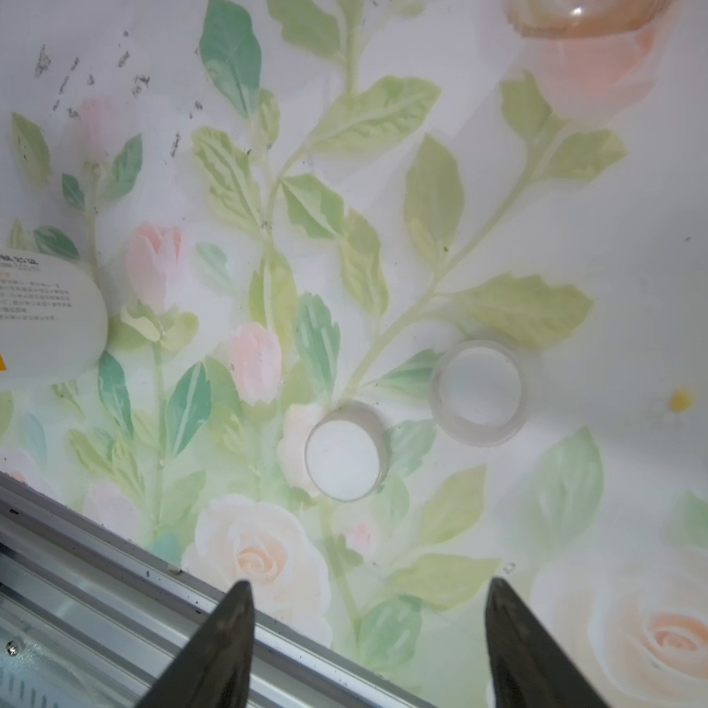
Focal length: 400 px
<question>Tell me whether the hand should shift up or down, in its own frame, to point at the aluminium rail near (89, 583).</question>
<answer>It's down in the gripper's frame.</answer>
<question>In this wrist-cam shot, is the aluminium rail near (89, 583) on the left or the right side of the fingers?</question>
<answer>Left, no doubt.</answer>
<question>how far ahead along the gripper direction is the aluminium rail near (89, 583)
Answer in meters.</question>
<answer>0.114 meters from the fingertips.</answer>
